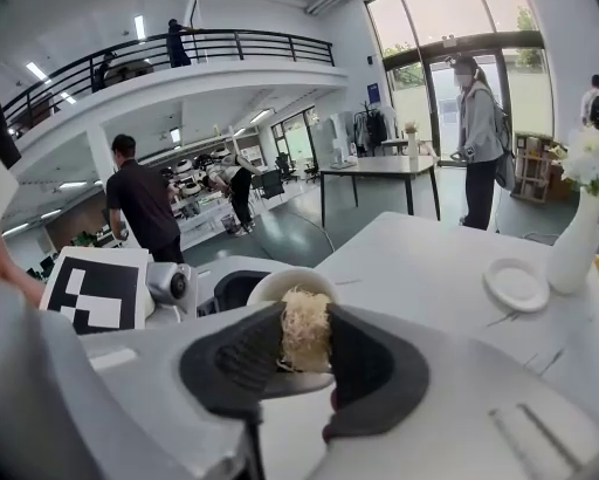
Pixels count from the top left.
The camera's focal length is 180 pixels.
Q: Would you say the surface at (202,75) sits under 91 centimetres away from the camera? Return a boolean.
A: false
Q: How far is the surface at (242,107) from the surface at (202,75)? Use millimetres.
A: 1897 millimetres
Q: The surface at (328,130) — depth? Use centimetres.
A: 406 centimetres
